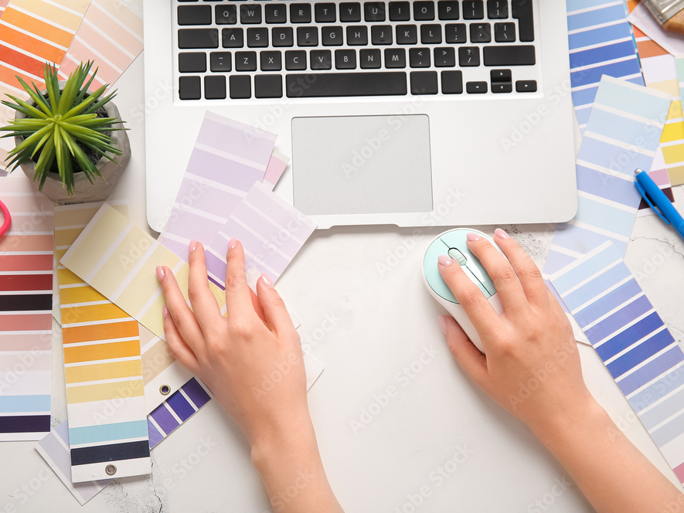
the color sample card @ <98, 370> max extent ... 20.6 cm
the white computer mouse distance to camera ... 51.2 cm
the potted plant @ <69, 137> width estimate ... 8.3 cm
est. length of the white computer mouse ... 9.2 cm
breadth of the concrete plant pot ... 7.5 cm
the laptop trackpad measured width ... 10.2 cm
